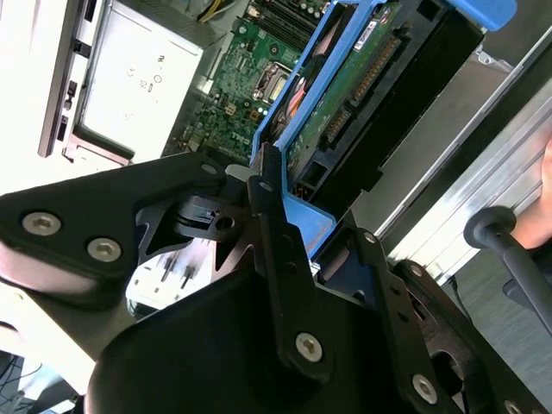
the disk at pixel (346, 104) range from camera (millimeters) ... 123
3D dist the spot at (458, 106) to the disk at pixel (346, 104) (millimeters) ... 287
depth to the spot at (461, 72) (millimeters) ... 387
